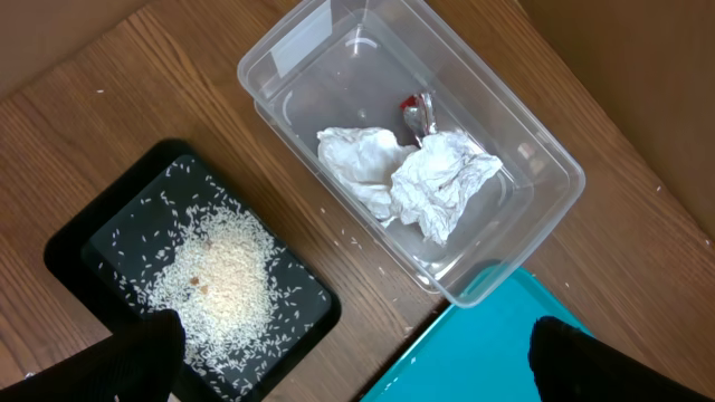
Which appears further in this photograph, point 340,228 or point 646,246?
point 646,246

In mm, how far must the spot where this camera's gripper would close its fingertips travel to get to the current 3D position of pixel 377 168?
330

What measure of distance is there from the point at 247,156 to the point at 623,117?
0.478 m

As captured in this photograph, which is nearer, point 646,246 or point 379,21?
point 379,21

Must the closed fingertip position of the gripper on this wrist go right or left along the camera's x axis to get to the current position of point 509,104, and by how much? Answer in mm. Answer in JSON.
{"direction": "right", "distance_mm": 151}

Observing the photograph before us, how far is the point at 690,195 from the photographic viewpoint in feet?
1.509

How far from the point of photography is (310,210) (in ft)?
1.408

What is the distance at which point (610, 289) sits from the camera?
1.509 ft

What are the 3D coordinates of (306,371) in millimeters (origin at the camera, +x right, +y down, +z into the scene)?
(-60, 194, 415)

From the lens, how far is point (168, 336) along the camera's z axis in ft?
0.288

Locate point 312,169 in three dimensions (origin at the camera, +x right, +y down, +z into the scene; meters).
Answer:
(-0.055, -0.039, 0.430)

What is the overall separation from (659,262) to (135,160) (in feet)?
2.178

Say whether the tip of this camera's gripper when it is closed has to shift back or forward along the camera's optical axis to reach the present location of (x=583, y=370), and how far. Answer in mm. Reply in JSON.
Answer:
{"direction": "back", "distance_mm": 21}

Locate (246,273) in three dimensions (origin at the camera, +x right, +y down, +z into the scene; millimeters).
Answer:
(-128, 81, 413)

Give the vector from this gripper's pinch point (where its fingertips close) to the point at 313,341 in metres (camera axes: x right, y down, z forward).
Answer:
(-0.051, 0.126, 0.321)

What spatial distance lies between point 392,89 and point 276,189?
187mm

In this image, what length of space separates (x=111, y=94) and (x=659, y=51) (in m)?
0.606

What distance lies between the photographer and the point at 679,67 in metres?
0.371

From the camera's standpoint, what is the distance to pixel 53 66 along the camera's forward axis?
1.346 ft

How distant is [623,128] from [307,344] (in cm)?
48.8

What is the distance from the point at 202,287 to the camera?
1.335ft

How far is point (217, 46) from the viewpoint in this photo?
1.420 ft

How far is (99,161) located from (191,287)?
17.8 cm

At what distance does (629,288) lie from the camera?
46.3 centimetres

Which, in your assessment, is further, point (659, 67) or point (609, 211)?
point (609, 211)
